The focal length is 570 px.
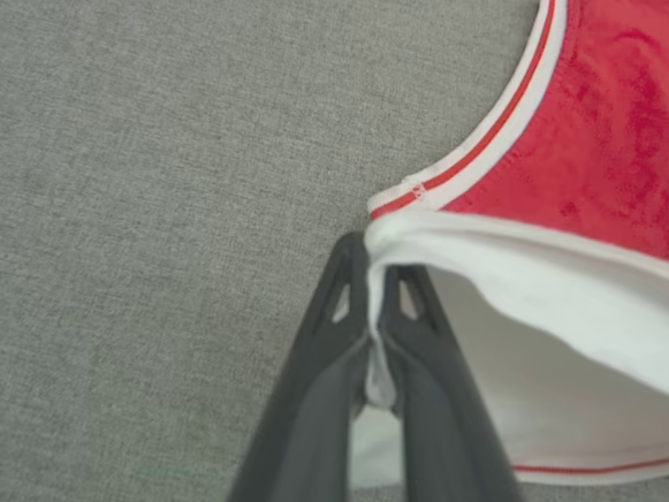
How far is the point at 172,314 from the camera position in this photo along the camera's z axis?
181 mm

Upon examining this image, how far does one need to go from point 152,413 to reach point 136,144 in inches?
3.60

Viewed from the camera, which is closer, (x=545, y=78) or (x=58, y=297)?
(x=58, y=297)

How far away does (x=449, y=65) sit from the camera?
0.233 meters

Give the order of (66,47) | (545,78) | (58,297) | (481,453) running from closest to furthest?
(481,453)
(58,297)
(66,47)
(545,78)

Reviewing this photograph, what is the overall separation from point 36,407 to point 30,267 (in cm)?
4.3

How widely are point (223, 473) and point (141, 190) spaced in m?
0.095

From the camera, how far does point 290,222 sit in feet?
0.644

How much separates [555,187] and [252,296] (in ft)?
0.402

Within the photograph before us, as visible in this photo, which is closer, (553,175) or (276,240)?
(276,240)

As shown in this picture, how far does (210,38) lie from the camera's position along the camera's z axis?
0.721 feet

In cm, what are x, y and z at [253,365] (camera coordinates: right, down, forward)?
(-2.5, 3.5, 18.0)

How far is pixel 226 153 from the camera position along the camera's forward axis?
0.662ft

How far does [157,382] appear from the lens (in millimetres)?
174

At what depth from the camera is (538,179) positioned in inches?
8.41

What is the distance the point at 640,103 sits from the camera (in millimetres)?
232

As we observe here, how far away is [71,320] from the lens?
0.578ft

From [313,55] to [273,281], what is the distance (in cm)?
9.7

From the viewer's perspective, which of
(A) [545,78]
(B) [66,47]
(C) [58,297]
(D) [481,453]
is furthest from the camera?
(A) [545,78]

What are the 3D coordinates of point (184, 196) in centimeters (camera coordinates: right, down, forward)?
(-5.1, -1.9, 19.4)

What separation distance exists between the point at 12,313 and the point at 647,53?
0.271 metres

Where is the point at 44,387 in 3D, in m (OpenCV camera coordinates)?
(-0.085, 0.040, 0.170)

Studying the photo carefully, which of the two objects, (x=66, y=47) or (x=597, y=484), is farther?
(x=66, y=47)
